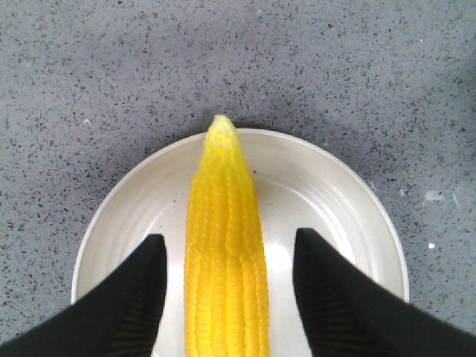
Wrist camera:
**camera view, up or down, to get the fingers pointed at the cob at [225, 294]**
down

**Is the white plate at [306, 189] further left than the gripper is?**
no

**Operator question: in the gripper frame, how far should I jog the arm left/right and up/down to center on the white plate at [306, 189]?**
right: 5.2 cm, down: 3.1 cm

